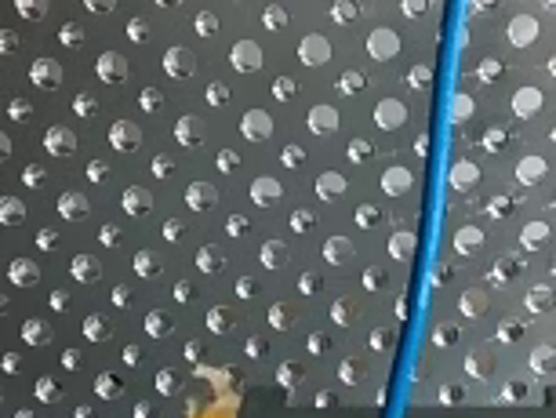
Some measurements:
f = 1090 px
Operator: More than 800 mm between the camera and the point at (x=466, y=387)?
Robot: No.
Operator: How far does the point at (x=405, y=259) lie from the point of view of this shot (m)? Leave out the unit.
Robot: 0.330
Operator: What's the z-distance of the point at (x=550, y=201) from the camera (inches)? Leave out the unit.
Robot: 12.5
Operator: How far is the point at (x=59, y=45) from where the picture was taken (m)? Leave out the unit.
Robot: 0.332
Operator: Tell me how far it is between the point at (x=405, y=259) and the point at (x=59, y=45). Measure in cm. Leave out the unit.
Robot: 11.9
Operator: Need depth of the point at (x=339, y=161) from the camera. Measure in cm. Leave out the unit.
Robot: 32.6
